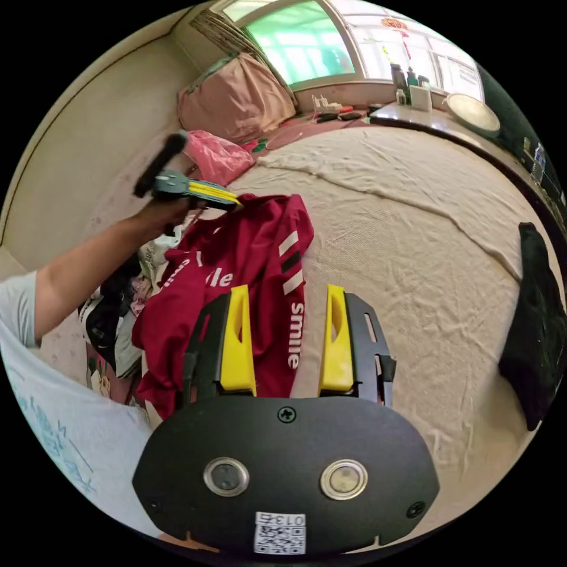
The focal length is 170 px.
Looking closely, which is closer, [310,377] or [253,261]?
[310,377]

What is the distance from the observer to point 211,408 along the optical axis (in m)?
0.044

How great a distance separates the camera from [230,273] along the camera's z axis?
0.261m

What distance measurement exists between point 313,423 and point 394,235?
0.257 m

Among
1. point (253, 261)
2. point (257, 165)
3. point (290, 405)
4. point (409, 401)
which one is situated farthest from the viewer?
point (257, 165)

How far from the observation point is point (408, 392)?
0.132 meters

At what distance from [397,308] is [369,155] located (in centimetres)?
37.8

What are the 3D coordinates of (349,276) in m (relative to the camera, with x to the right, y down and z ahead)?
(0.086, -0.016, 0.212)

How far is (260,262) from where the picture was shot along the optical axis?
0.239m

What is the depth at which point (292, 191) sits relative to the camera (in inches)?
12.91

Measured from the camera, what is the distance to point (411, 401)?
12.5cm

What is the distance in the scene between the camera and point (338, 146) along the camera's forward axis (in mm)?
355

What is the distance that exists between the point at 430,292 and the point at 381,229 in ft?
0.385

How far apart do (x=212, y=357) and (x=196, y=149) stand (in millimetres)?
784

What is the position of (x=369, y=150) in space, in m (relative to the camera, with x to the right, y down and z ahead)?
(0.219, -0.357, 0.305)

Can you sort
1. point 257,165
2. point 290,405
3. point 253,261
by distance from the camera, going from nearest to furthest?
point 290,405 < point 253,261 < point 257,165

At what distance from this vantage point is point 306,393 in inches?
6.81

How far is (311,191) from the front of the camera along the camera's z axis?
12.06 inches

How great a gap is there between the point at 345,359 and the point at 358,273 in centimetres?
16.5

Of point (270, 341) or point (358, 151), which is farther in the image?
point (358, 151)

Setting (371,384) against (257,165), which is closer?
(371,384)

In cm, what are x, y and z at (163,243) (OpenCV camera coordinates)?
(-35.8, -13.1, 40.0)

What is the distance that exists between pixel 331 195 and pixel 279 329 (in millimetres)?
262
